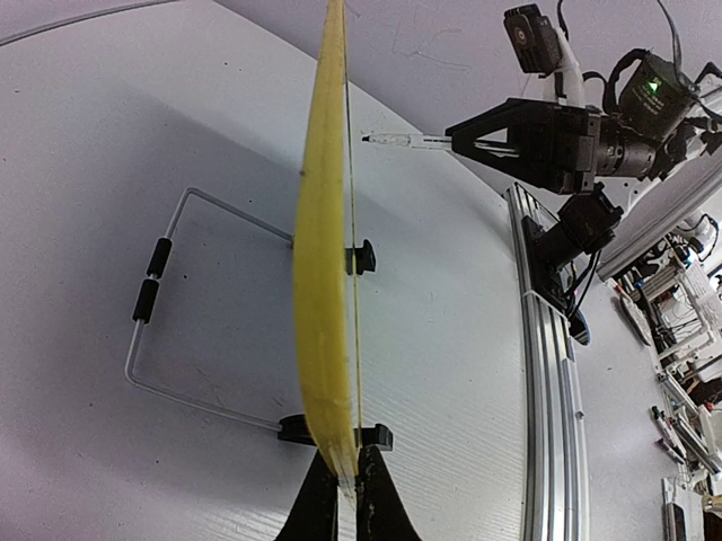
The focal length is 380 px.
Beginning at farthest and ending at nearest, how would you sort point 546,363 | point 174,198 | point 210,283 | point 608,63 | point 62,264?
point 608,63
point 546,363
point 174,198
point 210,283
point 62,264

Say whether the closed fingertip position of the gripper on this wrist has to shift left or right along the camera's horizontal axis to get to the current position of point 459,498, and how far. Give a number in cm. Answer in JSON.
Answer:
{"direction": "right", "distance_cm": 8.3}

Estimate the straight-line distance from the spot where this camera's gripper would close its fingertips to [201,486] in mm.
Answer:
134

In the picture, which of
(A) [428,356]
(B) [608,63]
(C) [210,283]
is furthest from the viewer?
(B) [608,63]

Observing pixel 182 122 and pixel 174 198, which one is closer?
pixel 174 198

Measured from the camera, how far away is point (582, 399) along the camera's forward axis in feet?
1.344

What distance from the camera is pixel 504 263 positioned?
0.517 metres

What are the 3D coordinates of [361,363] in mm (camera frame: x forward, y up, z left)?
(283, -75, -8)

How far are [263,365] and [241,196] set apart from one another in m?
0.152

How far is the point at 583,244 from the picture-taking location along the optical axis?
0.487 meters

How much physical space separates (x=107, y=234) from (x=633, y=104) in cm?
40.7

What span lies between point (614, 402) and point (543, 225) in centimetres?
34.9

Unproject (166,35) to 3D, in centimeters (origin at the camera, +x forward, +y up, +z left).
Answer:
(41.5, 30.8, 25.0)

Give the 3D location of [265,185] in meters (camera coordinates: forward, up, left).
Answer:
(0.343, 0.072, 0.079)

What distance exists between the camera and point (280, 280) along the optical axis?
0.949ft

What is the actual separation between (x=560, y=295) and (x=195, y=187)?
50.3 cm

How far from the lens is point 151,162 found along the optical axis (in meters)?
0.285

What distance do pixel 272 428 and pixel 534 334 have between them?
1.148ft

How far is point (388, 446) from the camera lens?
22.2 centimetres

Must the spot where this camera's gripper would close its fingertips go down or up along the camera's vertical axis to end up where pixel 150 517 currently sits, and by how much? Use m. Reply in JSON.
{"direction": "down", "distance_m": 0.079}

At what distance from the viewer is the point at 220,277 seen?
261 millimetres

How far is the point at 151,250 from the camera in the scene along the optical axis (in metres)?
0.242

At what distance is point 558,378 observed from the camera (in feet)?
1.325

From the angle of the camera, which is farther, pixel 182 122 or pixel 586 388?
pixel 586 388

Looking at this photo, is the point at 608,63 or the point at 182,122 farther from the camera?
the point at 608,63

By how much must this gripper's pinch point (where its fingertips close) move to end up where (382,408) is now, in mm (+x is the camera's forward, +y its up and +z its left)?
(174, -55, -23)

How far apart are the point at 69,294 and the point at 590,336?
25.77 inches
